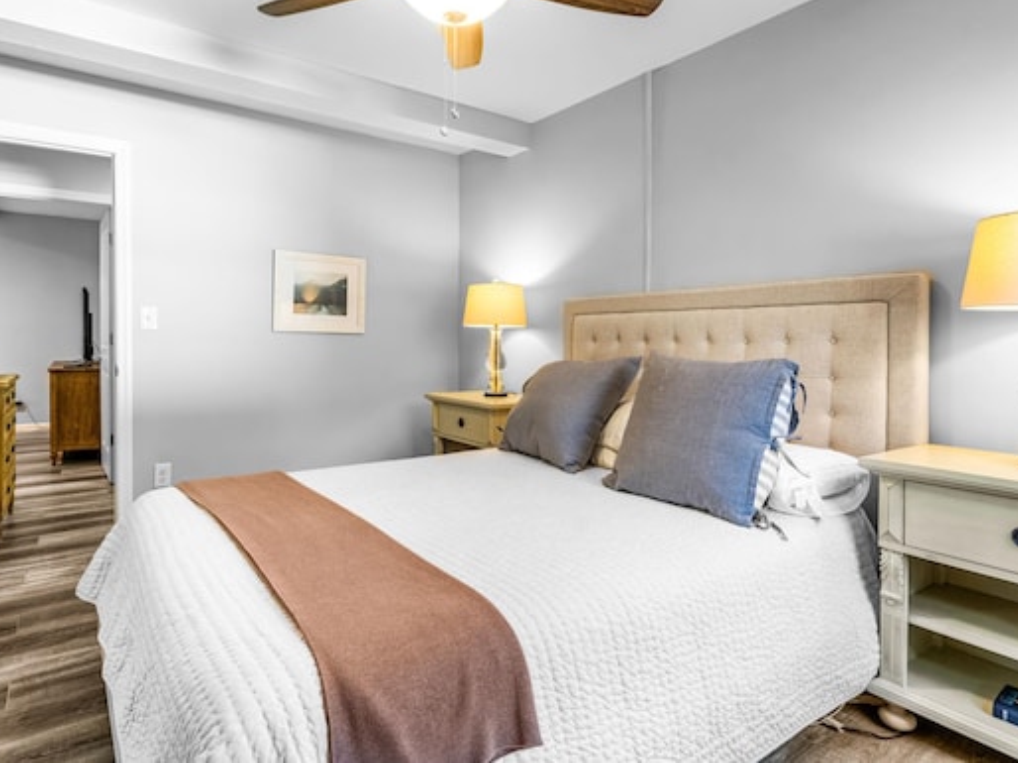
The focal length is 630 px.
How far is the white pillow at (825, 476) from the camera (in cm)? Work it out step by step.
Edges: (774, 478), (868, 493)
Real size ≈ 27.9 cm
Size in the image = √((868 - 774)² + (493 - 478)²) = 95 px
Distance = focal length · real size / size in the image = 630 · 27.9 / 95 = 185.0 cm
